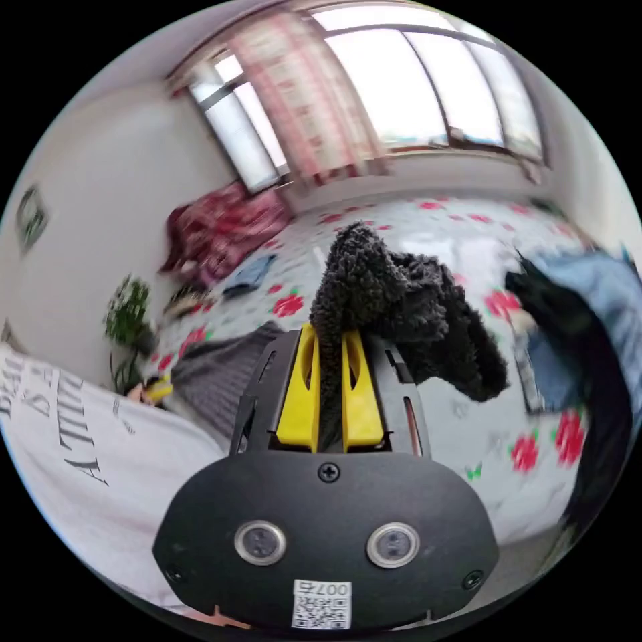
Q1. Looking at this photo, what's the depth of point (304, 497)?
A1. 38 millimetres

Q2. What depth does the camera see point (305, 477) at?
A2. 43 millimetres

Q3. Of the two, point (168, 375) and point (227, 464), which one is farther back?
A3. point (168, 375)

Q4. How far is point (227, 464) from point (168, 375)?
A4. 1001 millimetres

Q5. How far is point (397, 469) to point (305, 477)?
A5. 26 millimetres

Q6. Find the depth of point (293, 486).
A6. 41 millimetres

Q7. What's the camera depth reading for point (397, 469)?
A7. 43 millimetres

